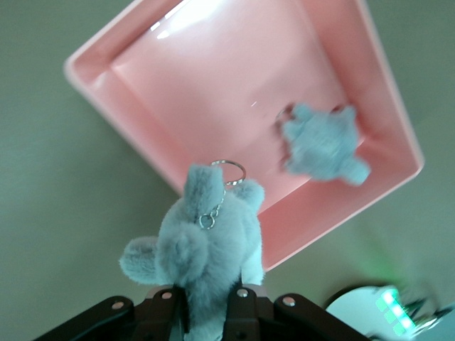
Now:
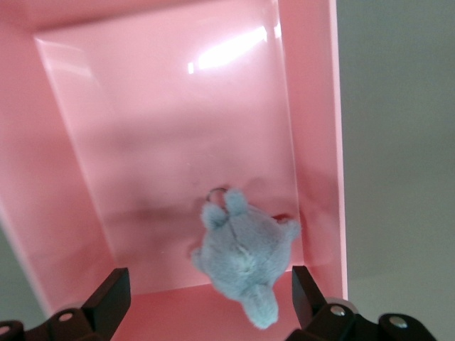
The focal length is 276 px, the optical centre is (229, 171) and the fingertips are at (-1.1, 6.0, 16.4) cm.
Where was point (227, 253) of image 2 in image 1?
[315, 147]
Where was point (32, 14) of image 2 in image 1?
[102, 51]
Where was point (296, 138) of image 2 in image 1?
[331, 50]
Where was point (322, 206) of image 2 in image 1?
[368, 82]
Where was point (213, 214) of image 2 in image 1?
[293, 127]
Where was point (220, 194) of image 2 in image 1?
[288, 113]
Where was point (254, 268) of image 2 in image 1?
[338, 148]
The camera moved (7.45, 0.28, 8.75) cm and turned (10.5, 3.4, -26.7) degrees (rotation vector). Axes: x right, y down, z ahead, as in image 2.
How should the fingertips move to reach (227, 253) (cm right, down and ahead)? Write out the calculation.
In image 1: (315, 147)
Lens distortion: small
With the camera's turn undone = (315, 147) rotated by (-10.5, -3.4, 26.7) degrees = (289, 233)
Parallax in x = 289 - 227 = 62 px
Pixels from centre = 289 - 229 = 60 px
Depth = (focal length * move right - pixels from centre * move ahead) / parallax = (276 * 7.45 - 60 * 8.75) / 62 = (2056.2 - 525) / 62 = 1531.2 / 62 = 24.7 cm
Right of the camera = (x - centre x) * depth / focal length = (227 - 229) * 24.7 / 276 = -0.2 cm
Down from the camera = (y - centre y) * depth / focal length = (253 - 171) * 24.7 / 276 = 7.3 cm
Offset = (right, down, depth) - fingertips = (-0.2, 7.3, 24.7) - (-1.1, 6.0, 16.4) = (0.9, 1.3, 8.3) cm
Would closing now pinch that exact spot? no
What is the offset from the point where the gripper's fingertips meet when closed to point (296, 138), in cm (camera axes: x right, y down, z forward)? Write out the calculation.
In image 1: (331, 50)
Lens distortion: small
With the camera's turn undone = (331, 50) rotated by (-10.5, -3.4, 26.7) degrees = (338, 157)
Parallax in x = 338 - 296 = 42 px
Pixels from centre = 338 - 229 = 109 px
Depth = (focal length * move right - pixels from centre * move ahead) / parallax = (276 * 7.45 - 109 * 8.75) / 42 = (2056.2 - 953.75) / 42 = 1102.45 / 42 = 26.2 cm
Right of the camera = (x - centre x) * depth / focal length = (296 - 229) * 26.2 / 276 = 6.4 cm
Down from the camera = (y - centre y) * depth / focal length = (138 - 171) * 26.2 / 276 = -3.1 cm
Offset = (right, down, depth) - fingertips = (6.4, -3.1, 26.2) - (-1.1, 6.0, 16.4) = (7.5, -9.1, 9.8) cm
Would closing now pinch that exact spot? no
